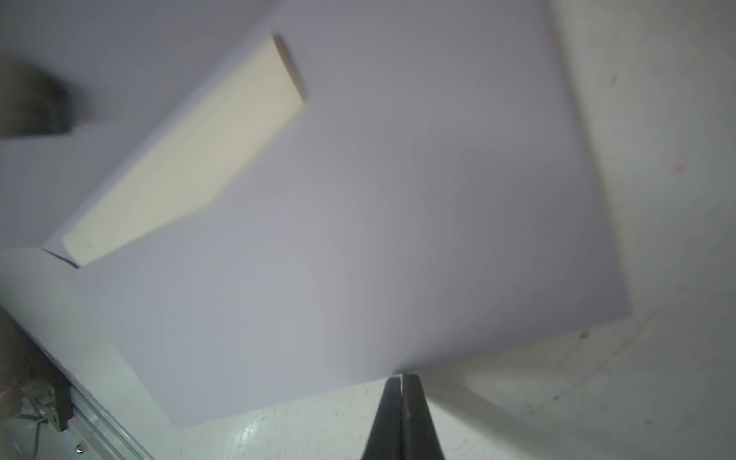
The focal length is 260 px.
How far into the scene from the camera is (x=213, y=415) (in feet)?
0.498

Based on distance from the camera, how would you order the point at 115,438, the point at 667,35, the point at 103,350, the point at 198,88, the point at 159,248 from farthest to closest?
the point at 115,438, the point at 103,350, the point at 159,248, the point at 198,88, the point at 667,35

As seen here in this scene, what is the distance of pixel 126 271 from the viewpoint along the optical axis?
142mm

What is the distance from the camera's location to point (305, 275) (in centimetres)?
9.9

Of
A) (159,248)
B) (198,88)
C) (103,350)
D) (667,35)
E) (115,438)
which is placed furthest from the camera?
(115,438)

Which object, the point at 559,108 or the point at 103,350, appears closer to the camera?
the point at 559,108

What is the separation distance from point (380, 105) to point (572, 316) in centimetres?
8.0

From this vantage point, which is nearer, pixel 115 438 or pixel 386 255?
pixel 386 255

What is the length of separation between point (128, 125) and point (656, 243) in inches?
7.27

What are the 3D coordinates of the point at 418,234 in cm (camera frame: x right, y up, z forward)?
(1.5, 0.0, 8.2)

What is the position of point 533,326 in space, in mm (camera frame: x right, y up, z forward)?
(50, -27, 80)

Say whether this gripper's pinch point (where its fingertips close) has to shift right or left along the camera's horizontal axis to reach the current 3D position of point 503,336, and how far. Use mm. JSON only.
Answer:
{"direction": "right", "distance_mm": 38}

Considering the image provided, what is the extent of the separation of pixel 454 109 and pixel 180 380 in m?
0.197

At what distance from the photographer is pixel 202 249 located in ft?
0.376

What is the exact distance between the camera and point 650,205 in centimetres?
6.2

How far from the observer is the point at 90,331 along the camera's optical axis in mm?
194

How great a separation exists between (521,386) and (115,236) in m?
0.197

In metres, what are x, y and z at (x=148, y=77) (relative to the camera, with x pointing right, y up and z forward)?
(-0.085, 0.056, 0.098)

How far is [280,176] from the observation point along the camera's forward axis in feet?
0.298

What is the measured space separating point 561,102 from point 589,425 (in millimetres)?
90

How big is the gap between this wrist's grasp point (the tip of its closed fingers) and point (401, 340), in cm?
1.5

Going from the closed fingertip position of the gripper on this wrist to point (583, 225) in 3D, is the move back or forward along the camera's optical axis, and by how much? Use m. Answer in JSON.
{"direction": "back", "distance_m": 0.026}

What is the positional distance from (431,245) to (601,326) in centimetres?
5.2

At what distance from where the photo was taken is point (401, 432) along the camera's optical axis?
0.221ft

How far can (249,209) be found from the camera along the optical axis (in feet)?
0.325

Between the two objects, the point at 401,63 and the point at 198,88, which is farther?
the point at 198,88

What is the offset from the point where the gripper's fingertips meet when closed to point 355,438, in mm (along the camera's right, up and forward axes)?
(-13, -35, 22)
